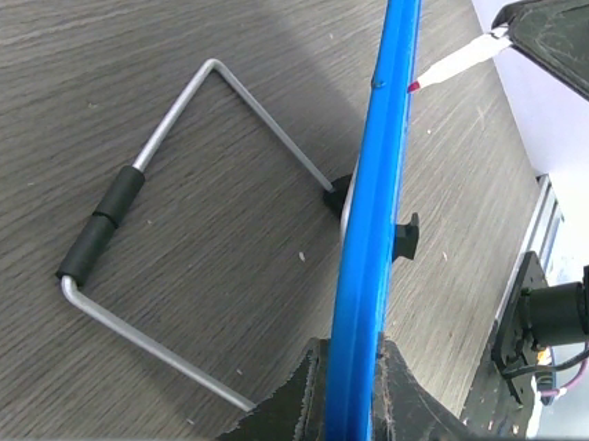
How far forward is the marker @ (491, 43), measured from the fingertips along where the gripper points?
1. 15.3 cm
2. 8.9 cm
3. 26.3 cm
1
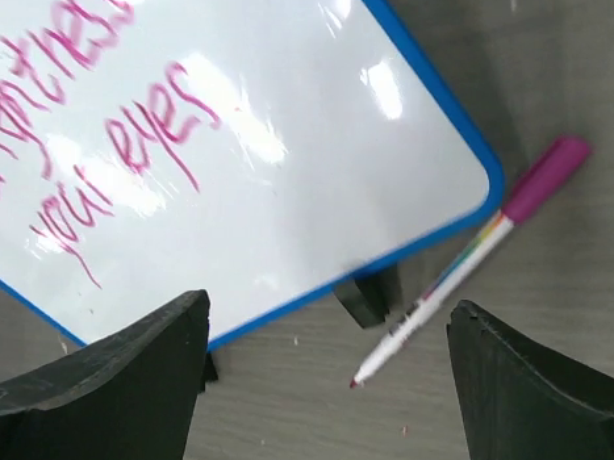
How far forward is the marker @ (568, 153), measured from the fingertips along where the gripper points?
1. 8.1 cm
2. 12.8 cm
1
